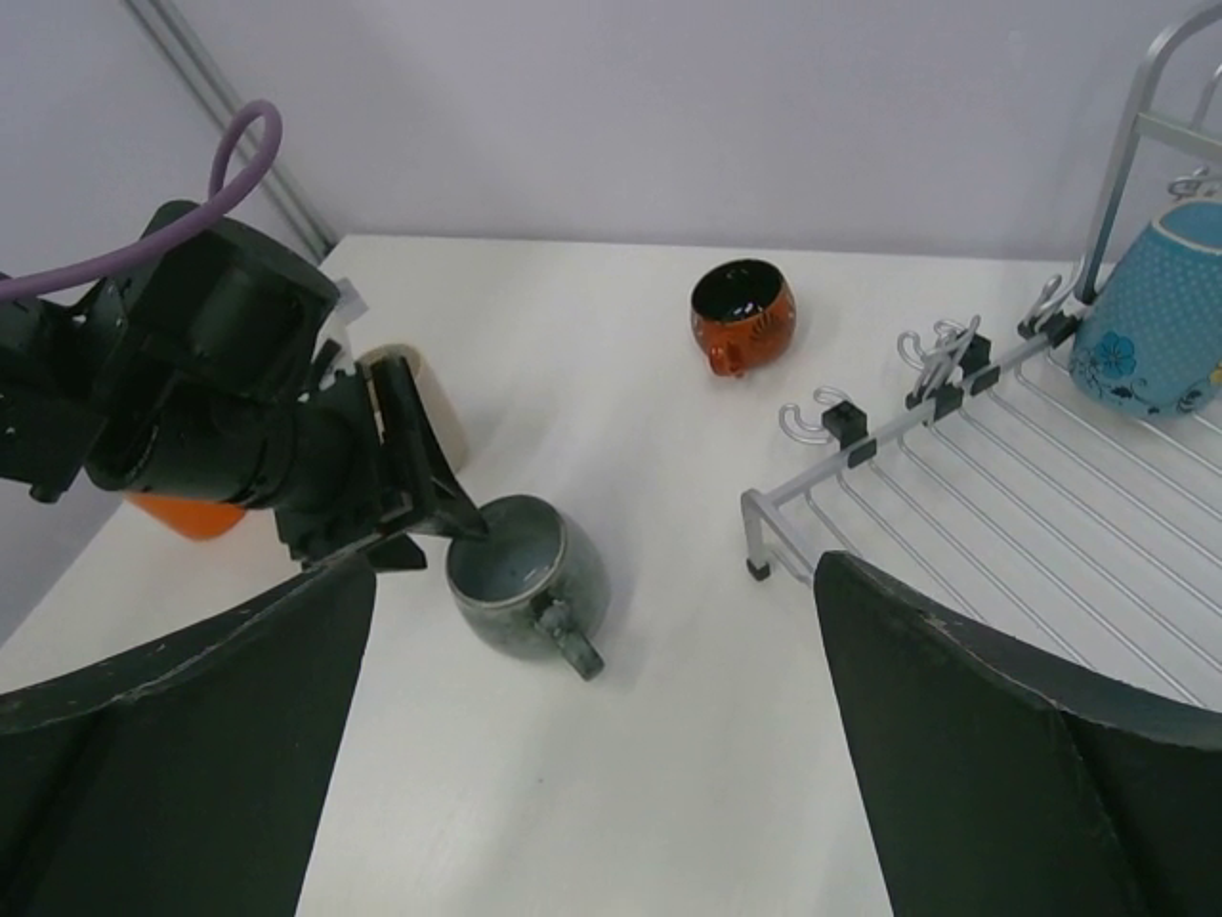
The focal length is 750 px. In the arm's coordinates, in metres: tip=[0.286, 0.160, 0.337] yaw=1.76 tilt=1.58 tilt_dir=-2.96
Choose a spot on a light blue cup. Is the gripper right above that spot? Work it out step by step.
Light blue cup: at (1148, 344)
Where the gripper would land: (775, 892)
Offset right in the picture ≈ 0.253 m
Offset up in the picture ≈ 0.235 m
Picture right, in the arm's axes = (cos(yaw), sin(yaw)) = (cos(1.76), sin(1.76)) = (-0.188, 0.982)
Picture up, in the arm's axes = (-sin(yaw), cos(yaw)) = (-0.982, -0.188)
Move = offset right × picture right + offset up × picture up = 0.253 × (-0.188, 0.982) + 0.235 × (-0.982, -0.188) = (-0.278, 0.204) m
Goal = tip + move = (0.286, 0.160) + (-0.278, 0.204) = (0.008, 0.364) m
Distance to move = √((-0.278)² + 0.204²) = 0.345 m
Lined up (within 0.02 m)? 0.345 ≥ 0.02, so no
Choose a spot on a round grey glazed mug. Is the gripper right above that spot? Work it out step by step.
Round grey glazed mug: at (527, 583)
Where the gripper would land: (775, 892)
Offset right in the picture ≈ -0.117 m
Offset up in the picture ≈ 0.160 m
Picture right, in the arm's axes = (cos(yaw), sin(yaw)) = (cos(1.76), sin(1.76)) = (-0.188, 0.982)
Picture up, in the arm's axes = (-sin(yaw), cos(yaw)) = (-0.982, -0.188)
Move = offset right × picture right + offset up × picture up = -0.117 × (-0.188, 0.982) + 0.160 × (-0.982, -0.188) = (-0.135, -0.145) m
Goal = tip + move = (0.286, 0.160) + (-0.135, -0.145) = (0.151, 0.015) m
Distance to move = √((-0.135)² + (-0.145)²) = 0.198 m
Lined up (within 0.02 m)? 0.198 ≥ 0.02, so no
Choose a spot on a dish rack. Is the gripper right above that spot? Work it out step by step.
Dish rack: at (1058, 516)
Where the gripper would land: (775, 892)
Offset right in the picture ≈ 0.203 m
Offset up in the picture ≈ 0.190 m
Picture right, in the arm's axes = (cos(yaw), sin(yaw)) = (cos(1.76), sin(1.76)) = (-0.188, 0.982)
Picture up, in the arm's axes = (-sin(yaw), cos(yaw)) = (-0.982, -0.188)
Move = offset right × picture right + offset up × picture up = 0.203 × (-0.188, 0.982) + 0.190 × (-0.982, -0.188) = (-0.225, 0.164) m
Goal = tip + move = (0.286, 0.160) + (-0.225, 0.164) = (0.061, 0.324) m
Distance to move = √((-0.225)² + 0.164²) = 0.278 m
Lined up (within 0.02 m)? 0.278 ≥ 0.02, so no
